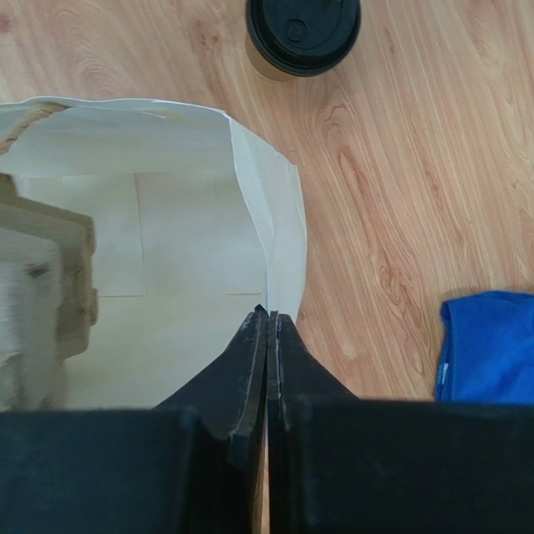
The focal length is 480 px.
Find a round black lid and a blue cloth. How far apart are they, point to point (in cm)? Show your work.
Round black lid: at (304, 30), depth ~ 34.9 cm
Blue cloth: at (508, 328), depth ~ 49.9 cm
Offset in the image plane ~ 32.8 cm
Depth offset = 49.9 - 34.9 = 15.0 cm
Total distance = sqrt(offset in the image plane**2 + depth offset**2) = sqrt(32.8**2 + 15.0**2) = 36.1 cm
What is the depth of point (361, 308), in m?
0.503
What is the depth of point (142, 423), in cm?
3.4
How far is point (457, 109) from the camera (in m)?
0.494
